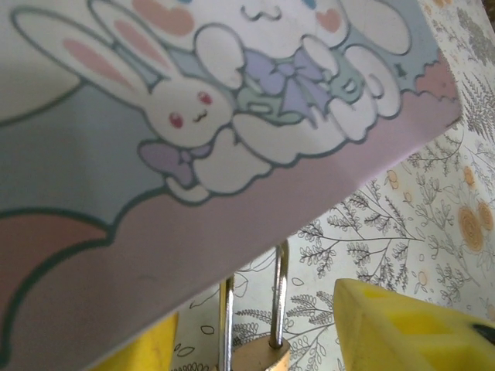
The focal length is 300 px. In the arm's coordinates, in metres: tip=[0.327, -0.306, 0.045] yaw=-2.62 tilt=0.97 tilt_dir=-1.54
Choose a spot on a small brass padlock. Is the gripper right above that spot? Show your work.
Small brass padlock: at (265, 353)
Where the gripper would land: (214, 297)
Offset right in the picture: about 0.015 m
Offset up in the picture: about -0.019 m
Picture right, in the arm's axes = (cos(yaw), sin(yaw)) = (cos(-2.62), sin(-2.62)) = (-0.867, -0.498)
Picture up, in the arm's axes = (-sin(yaw), cos(yaw)) = (0.498, -0.867)
Move = offset right * picture right + offset up * picture up = 0.015 * (-0.867, -0.498) + (-0.019) * (0.498, -0.867) = (-0.022, 0.009) m
New position = tip + move = (0.327, -0.306) + (-0.022, 0.009) = (0.305, -0.297) m
Length of the move = sqrt((-0.022)^2 + 0.009^2) = 0.024 m
Lined up (within 0.02 m)? 0.024 >= 0.02, so no
